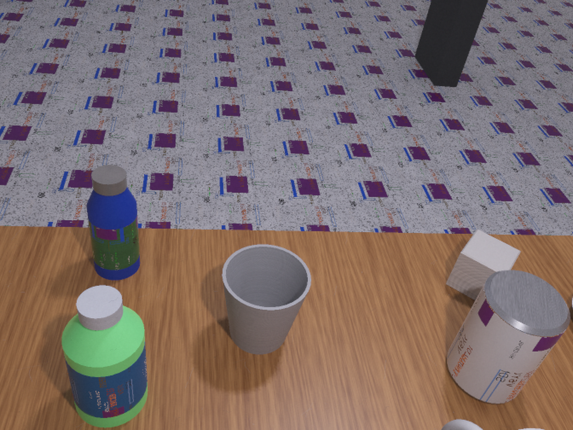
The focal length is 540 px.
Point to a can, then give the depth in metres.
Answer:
(506,335), 0.441 metres

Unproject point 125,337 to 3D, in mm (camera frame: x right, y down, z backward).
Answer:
(-115, 88, -392)

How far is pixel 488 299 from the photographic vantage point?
452mm

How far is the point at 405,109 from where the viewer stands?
2.34 meters

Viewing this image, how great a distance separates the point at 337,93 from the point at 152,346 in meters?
2.01

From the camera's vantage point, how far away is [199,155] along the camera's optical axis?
186.6 cm

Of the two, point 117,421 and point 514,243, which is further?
point 514,243

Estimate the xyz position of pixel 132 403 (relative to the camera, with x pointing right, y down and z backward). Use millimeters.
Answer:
(-122, 150, -433)

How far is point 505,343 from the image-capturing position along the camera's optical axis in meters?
0.45

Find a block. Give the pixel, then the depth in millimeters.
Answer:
(480, 263), 570 millimeters

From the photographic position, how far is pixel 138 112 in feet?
6.64

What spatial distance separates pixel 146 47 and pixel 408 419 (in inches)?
90.68

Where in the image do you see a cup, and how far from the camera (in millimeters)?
(264, 287), 531 millimeters

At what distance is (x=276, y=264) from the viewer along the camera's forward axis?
0.52 m

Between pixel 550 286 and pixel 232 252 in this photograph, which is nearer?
pixel 550 286

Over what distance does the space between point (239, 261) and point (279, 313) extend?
0.233 ft

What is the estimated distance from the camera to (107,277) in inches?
21.74

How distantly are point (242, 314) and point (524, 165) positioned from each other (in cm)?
194.7

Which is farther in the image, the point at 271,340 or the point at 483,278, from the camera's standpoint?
the point at 483,278

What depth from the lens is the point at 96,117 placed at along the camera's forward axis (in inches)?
77.19
